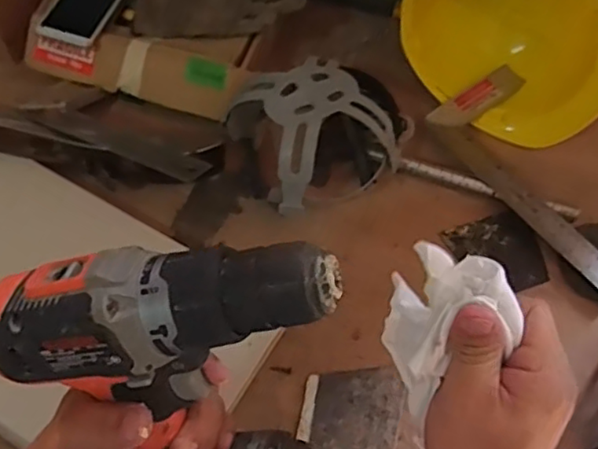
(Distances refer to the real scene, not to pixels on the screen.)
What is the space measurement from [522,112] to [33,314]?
651 mm

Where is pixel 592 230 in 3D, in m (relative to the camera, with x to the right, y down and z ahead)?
(0.347, 0.007, 0.723)

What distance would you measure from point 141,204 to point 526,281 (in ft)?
1.478

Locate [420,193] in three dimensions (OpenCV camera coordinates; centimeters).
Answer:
(14.4, -3.6, 73.0)

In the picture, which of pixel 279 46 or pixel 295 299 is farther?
pixel 279 46

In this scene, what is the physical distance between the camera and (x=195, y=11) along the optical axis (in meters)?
0.788

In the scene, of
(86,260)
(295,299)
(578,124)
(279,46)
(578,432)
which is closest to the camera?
(295,299)

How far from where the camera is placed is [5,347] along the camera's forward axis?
0.310m

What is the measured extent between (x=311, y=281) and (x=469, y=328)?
89mm

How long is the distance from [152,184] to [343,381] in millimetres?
314

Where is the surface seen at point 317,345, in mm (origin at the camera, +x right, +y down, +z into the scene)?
(20, 128, 650)

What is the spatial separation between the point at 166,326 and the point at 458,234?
19.41 inches

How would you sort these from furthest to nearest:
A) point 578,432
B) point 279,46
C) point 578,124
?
point 279,46
point 578,124
point 578,432

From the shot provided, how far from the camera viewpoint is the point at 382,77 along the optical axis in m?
0.793

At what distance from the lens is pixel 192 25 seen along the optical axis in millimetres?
787

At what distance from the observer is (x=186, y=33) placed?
789mm

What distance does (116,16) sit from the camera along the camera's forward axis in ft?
2.600

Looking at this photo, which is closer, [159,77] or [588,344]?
[588,344]

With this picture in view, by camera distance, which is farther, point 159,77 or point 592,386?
point 159,77

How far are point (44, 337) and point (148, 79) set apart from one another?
20.55 inches

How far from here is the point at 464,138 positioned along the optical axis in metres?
0.763

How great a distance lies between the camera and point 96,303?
288 millimetres

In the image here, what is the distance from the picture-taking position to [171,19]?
78.5 centimetres
